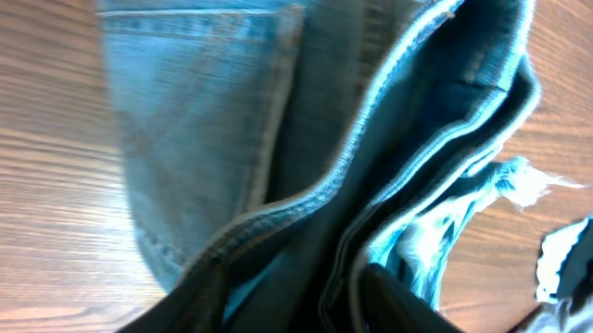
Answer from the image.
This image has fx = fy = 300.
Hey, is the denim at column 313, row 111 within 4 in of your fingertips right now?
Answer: No
